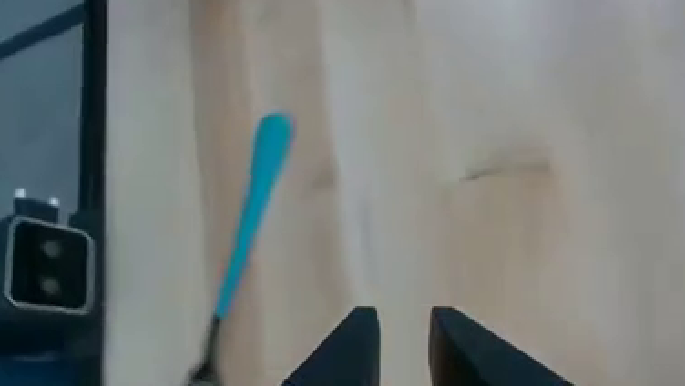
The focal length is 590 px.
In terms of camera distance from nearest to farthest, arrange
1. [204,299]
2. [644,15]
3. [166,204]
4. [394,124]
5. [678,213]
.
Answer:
[678,213] < [644,15] < [394,124] < [204,299] < [166,204]

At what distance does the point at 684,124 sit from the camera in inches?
8.05

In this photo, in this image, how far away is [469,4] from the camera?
0.844ft

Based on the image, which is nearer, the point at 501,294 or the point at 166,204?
the point at 501,294

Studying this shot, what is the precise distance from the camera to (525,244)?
21.8 cm

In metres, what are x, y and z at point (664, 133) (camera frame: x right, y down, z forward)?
(0.113, -0.021, 0.207)

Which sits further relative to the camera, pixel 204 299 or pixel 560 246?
pixel 204 299

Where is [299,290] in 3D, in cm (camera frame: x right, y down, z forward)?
(-1.8, 4.2, 25.7)

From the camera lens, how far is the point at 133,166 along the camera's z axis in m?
0.325

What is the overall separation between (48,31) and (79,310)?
1.773 meters

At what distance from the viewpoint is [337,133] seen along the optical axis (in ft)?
0.886

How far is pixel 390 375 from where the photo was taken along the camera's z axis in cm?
22.7

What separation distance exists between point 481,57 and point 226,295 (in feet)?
0.503

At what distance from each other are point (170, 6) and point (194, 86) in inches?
2.30

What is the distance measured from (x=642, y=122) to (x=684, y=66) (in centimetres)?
2.4

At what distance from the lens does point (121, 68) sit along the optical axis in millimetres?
351

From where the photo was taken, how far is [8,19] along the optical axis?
1.934m

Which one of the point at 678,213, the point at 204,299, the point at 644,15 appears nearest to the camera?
the point at 678,213

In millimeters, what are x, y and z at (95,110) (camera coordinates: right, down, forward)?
(-142, -47, 350)

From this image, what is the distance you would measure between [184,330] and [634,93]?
0.709 ft

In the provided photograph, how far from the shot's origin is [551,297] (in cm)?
20.8

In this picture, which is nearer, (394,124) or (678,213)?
(678,213)

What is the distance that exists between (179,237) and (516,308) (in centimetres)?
16.7
